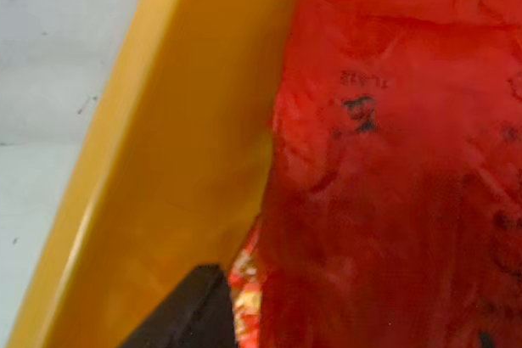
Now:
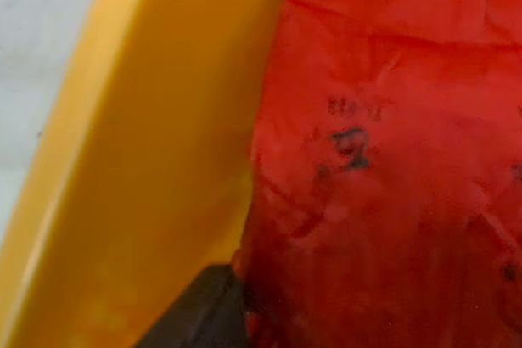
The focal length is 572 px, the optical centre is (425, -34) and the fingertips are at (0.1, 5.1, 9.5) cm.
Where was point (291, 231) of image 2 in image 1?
[309, 187]
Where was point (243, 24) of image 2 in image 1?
[265, 7]
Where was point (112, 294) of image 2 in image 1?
[144, 253]
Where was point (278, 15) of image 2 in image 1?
[296, 0]
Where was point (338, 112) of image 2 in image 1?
[349, 83]
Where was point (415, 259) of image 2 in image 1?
[417, 210]
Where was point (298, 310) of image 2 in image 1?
[315, 256]
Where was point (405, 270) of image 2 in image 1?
[409, 219]
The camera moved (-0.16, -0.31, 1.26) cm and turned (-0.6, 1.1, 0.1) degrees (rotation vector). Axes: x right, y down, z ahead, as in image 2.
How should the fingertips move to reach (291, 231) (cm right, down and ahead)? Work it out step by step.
Match in image 1: (309, 187)
Lens distortion: small
Without the rotation = (309, 187) rotated by (0.6, -1.1, -0.1) degrees = (298, 181)
Disparity in y = 181 - 231 = -50 px
Pixels from centre = 181 - (-34) = 215 px
Depth = (focal length · move down - pixels from centre · move ahead) / disparity = (572 · (-0.31) - 215 · 1.26) / (-50) = (-177.32 - 270.9) / (-50) = -448.22 / (-50) = 9.0 cm
Right of the camera ≈ -2.1 cm
Down from the camera ≈ 3.9 cm
From the fingertips = (right, down, depth) - fingertips = (-2.1, 3.9, 9.0) - (0.1, 5.1, 9.5) = (-2.2, -1.2, -0.5) cm
Between the fingers? maybe
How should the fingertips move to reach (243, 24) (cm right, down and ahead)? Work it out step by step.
Match in image 1: (265, 7)
Lens distortion: small
Without the rotation = (265, 7) rotated by (0.6, -1.1, -0.1) degrees = (253, 1)
Disparity in y = 1 - 24 = -23 px
Pixels from centre = 1 - (-34) = 35 px
Depth = (focal length · move down - pixels from centre · move ahead) / disparity = (572 · (-0.31) - 35 · 1.26) / (-23) = (-177.32 - 44.1) / (-23) = -221.42 / (-23) = 9.6 cm
Right of the camera = (x - centre x) · depth / focal length = (243 - 425) · 9.6 / 572 = -3.1 cm
Down from the camera = (y - centre y) · depth / focal length = (24 - (-34)) · 9.6 / 572 = 1.0 cm
From the fingertips = (right, down, depth) - fingertips = (-3.1, 1.0, 9.6) - (0.1, 5.1, 9.5) = (-3.2, -4.1, 0.1) cm
Between the fingers? no
